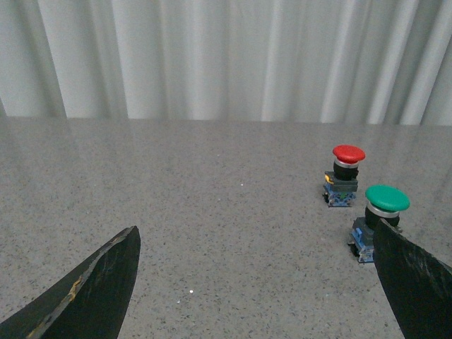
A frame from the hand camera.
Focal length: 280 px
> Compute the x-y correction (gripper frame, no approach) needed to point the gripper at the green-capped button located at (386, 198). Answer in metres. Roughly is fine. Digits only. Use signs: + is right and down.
0.14, 0.08
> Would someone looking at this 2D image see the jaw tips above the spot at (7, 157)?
no
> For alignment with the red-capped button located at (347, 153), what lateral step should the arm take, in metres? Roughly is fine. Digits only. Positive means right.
0.14
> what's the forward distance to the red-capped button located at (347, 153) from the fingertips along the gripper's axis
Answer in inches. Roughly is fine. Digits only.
9
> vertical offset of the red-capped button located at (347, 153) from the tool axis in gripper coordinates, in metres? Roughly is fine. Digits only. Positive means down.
0.08
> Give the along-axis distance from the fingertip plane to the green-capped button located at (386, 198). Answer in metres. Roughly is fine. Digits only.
0.14
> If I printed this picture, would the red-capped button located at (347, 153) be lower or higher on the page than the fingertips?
higher
